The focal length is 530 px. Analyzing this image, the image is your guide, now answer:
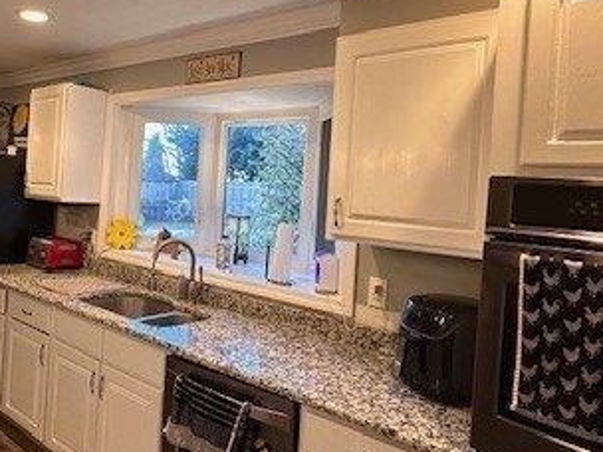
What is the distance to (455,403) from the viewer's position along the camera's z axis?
1.69 m

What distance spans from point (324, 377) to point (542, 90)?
107 centimetres

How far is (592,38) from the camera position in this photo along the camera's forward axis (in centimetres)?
129

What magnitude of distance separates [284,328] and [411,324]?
81 cm

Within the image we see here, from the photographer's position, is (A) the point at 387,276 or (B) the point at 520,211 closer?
(B) the point at 520,211

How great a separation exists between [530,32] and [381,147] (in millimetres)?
633

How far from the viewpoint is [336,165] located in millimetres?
1997

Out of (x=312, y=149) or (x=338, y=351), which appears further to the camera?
(x=312, y=149)

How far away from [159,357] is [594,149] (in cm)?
159

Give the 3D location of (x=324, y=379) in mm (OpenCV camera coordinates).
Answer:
(52, 495, 1808)

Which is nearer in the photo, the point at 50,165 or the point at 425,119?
the point at 425,119

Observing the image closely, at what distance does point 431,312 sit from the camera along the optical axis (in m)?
1.71

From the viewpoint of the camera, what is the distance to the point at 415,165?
183 cm

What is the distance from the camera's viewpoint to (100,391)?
2315 mm

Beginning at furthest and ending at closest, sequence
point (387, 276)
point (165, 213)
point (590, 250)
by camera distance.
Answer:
point (165, 213) > point (387, 276) > point (590, 250)

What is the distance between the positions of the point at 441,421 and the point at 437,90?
39.0 inches

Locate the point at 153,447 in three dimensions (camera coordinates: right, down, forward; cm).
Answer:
(-61, 88, 211)

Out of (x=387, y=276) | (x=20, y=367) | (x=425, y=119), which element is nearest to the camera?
(x=425, y=119)

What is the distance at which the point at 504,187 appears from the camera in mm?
1347

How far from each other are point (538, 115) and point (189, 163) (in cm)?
256

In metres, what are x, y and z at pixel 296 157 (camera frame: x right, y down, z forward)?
(-0.06, -0.41, 3.13)

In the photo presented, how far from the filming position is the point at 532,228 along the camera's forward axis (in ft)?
4.28

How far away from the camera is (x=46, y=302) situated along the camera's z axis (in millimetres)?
2601
